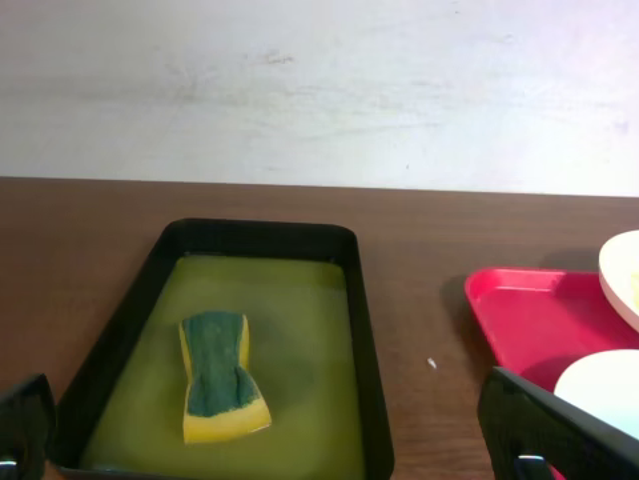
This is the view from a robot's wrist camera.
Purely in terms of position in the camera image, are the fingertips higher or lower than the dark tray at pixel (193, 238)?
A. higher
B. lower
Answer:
B. lower
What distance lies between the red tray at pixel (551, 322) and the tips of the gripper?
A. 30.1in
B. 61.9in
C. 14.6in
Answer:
C. 14.6in
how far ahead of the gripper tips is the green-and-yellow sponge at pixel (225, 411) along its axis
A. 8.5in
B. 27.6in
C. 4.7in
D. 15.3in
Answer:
C. 4.7in
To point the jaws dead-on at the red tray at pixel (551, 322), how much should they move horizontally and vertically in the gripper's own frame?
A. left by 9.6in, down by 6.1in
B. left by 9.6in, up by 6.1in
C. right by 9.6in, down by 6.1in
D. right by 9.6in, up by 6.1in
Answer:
C. right by 9.6in, down by 6.1in
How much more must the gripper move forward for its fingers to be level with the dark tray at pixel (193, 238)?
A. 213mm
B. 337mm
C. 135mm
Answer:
B. 337mm
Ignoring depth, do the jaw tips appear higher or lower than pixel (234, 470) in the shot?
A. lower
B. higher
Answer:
B. higher
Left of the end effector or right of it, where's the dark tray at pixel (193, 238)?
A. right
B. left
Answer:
B. left
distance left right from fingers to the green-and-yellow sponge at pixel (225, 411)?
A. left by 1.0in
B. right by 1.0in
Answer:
A. left by 1.0in
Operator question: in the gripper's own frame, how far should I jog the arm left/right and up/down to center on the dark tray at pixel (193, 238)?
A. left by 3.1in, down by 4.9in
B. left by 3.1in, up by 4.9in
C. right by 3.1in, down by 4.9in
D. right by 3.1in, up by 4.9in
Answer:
A. left by 3.1in, down by 4.9in
